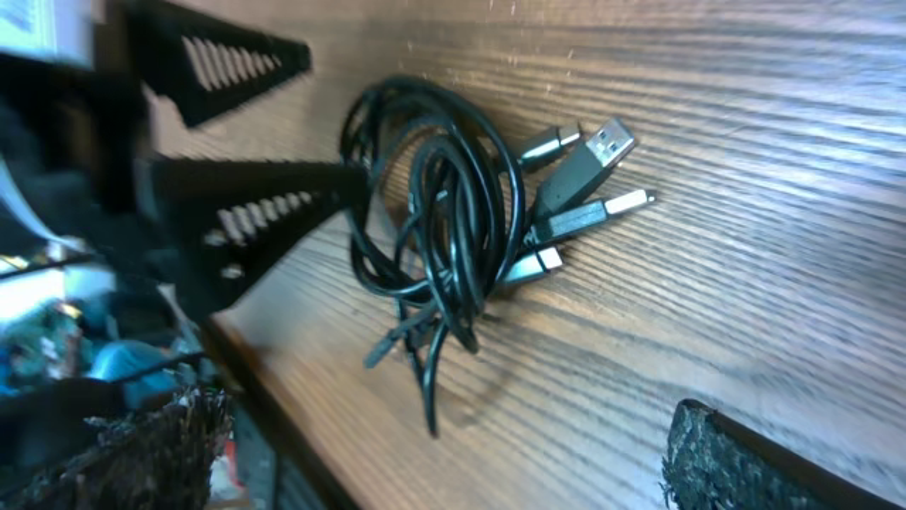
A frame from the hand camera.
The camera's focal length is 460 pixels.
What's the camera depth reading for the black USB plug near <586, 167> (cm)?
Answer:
16.0 cm
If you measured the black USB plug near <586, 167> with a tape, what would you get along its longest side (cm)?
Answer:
4.4 cm
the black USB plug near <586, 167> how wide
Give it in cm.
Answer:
1.5 cm
